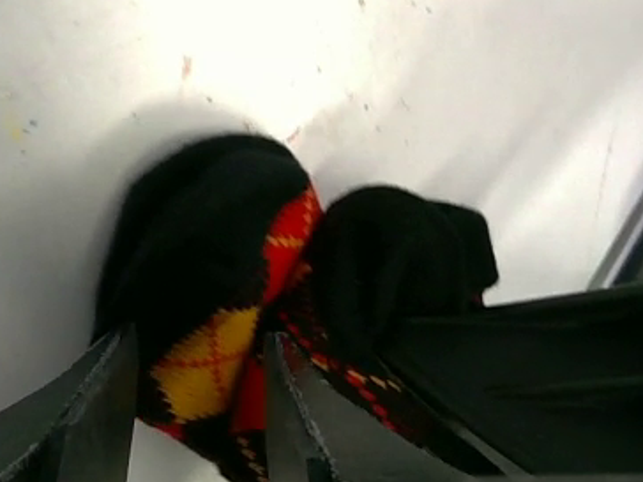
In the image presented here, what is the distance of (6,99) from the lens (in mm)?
127

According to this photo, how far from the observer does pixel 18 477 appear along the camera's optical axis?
6.8 cm

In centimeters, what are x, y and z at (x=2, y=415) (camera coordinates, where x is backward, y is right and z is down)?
(-8.9, -4.4, 2.4)

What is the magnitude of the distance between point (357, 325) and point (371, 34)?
9.5cm

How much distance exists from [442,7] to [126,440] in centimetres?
18.9

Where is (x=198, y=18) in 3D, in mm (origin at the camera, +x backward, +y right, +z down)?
(-163, -29, -53)

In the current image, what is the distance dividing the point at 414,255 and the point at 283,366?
2.93 inches

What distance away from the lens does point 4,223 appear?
130 mm

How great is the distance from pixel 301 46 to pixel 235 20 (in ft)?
0.087

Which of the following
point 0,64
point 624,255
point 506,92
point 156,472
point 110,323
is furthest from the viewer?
point 624,255

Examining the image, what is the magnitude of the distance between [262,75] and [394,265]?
0.061 m

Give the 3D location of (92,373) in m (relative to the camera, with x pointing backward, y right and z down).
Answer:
(-0.108, -0.037, 0.022)

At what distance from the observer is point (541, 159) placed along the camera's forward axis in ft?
1.134

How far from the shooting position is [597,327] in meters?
0.178

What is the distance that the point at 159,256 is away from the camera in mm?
153

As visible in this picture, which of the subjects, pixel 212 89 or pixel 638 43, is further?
pixel 638 43

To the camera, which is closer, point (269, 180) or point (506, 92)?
point (269, 180)

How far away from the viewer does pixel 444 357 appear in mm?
179

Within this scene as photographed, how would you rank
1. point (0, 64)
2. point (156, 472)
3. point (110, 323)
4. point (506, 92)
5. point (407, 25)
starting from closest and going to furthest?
point (0, 64) → point (110, 323) → point (156, 472) → point (407, 25) → point (506, 92)

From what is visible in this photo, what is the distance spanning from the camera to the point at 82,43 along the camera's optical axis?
0.139m

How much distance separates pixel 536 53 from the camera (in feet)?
1.050

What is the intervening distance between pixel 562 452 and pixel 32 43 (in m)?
0.142

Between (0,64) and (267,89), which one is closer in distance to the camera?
(0,64)
